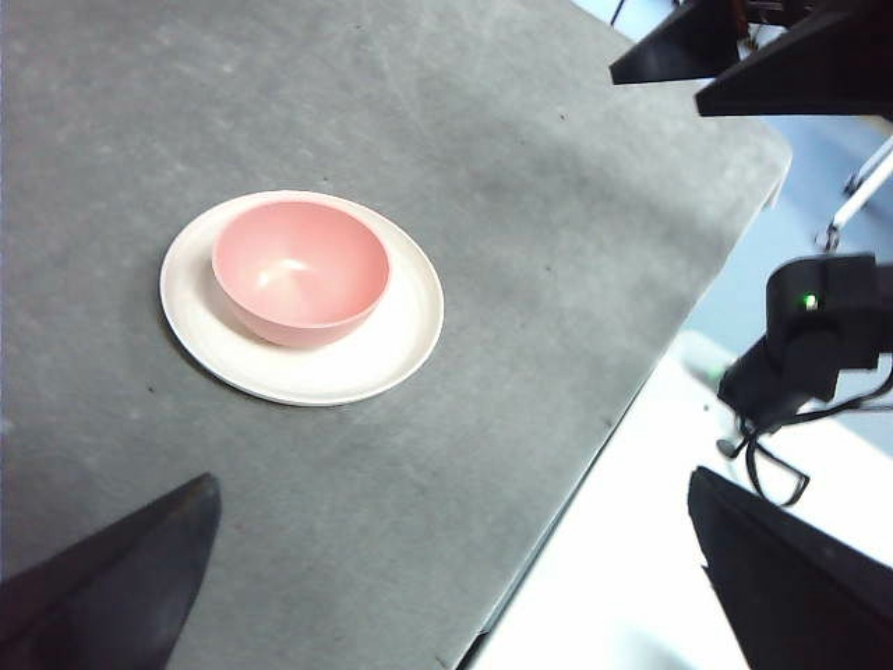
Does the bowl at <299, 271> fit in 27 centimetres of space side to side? Yes
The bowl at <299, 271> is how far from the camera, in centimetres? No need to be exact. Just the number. 49
